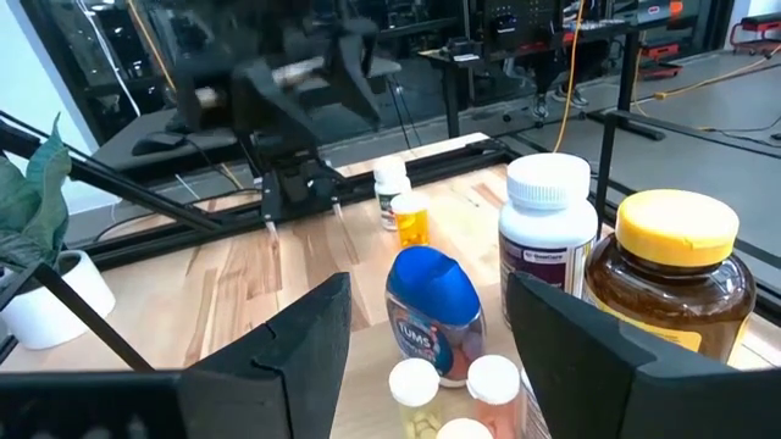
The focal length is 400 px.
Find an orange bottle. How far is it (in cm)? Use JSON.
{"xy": [410, 222], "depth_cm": 47.5}
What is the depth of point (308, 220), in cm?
61.6
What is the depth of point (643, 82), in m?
3.700
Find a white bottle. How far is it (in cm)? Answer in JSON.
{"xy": [391, 183], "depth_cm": 51.1}
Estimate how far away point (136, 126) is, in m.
1.143
